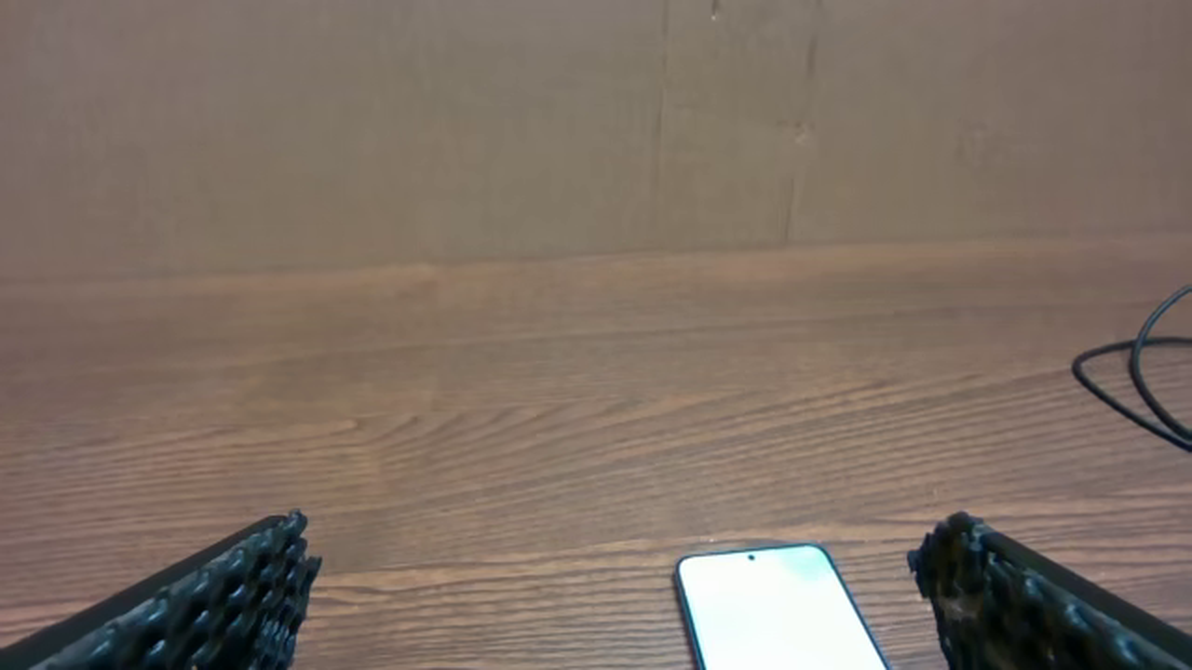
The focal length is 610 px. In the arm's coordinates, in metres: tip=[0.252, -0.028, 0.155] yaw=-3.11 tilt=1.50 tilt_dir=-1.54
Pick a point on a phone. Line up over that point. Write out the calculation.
Phone: pixel (772, 613)
Going straight down, the gripper lands: below the image
Gap right in the image ≈ 0.081 m
Gap up in the image ≈ 0.105 m
Image right, in the arm's axes = (cos(yaw), sin(yaw)) = (cos(-3.11), sin(-3.11)) = (-1.000, -0.032)
Image up, in the arm's axes = (-sin(yaw), cos(yaw)) = (0.032, -1.000)
Move = gap right × image right + gap up × image up = 0.081 × (-1.000, -0.032) + 0.105 × (0.032, -1.000) = (-0.078, -0.108) m
New position = tip + move = (0.252, -0.028) + (-0.078, -0.108) = (0.174, -0.136) m
Distance to move = √((-0.078)² + (-0.108)²) = 0.133 m
Already lined up (within 0.02 m)? 0.133 ≥ 0.02, so no
